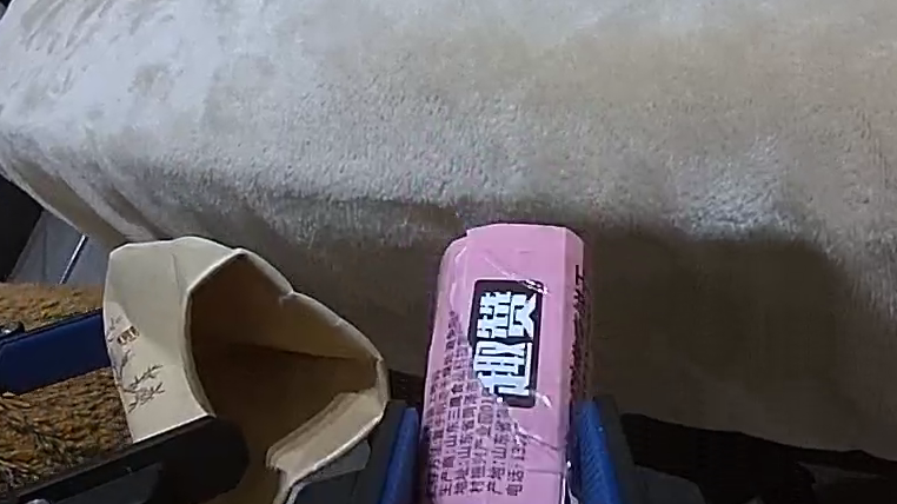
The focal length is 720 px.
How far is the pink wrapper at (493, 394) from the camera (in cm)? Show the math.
True span ≈ 2.6 cm
Edge pixels: (426, 390), (574, 400)
Apparent span = √((574 - 426)² + (400 - 390)²) = 148 px
Distance = focal length · true span / apparent span = 720 · 2.6 / 148 = 12.6 cm
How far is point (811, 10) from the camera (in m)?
0.143
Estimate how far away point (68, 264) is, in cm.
120.7
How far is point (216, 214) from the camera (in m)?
0.254
